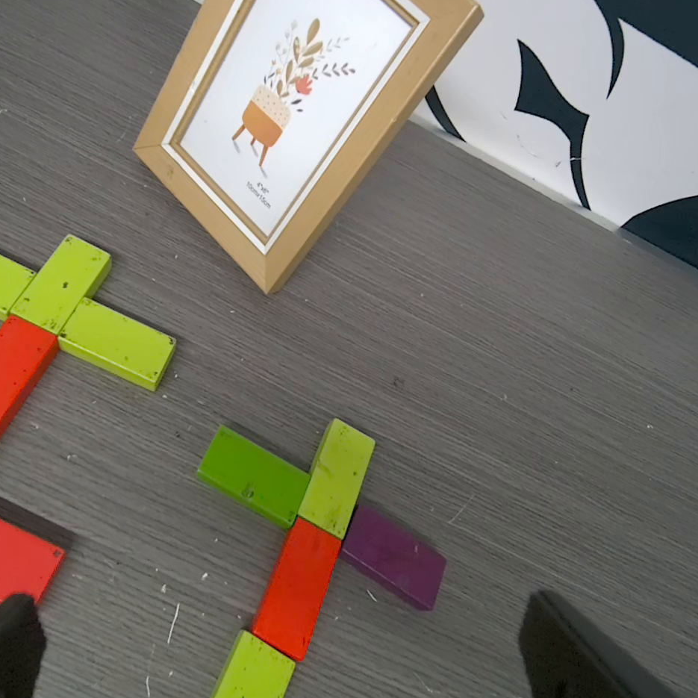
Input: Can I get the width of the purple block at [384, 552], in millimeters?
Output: about 30 millimeters
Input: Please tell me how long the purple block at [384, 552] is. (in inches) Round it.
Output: about 2 inches
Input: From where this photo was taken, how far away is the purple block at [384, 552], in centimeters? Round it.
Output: about 28 centimeters
